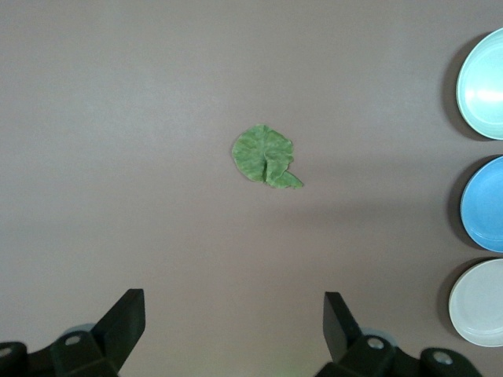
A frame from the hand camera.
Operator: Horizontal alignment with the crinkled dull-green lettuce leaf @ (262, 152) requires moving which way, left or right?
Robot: Right.
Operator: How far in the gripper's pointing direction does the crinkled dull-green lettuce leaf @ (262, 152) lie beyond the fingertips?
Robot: Approximately 0.433 m.
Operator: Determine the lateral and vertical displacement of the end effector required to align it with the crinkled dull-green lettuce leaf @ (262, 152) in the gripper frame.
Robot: Right 0.027 m and up 0.100 m.
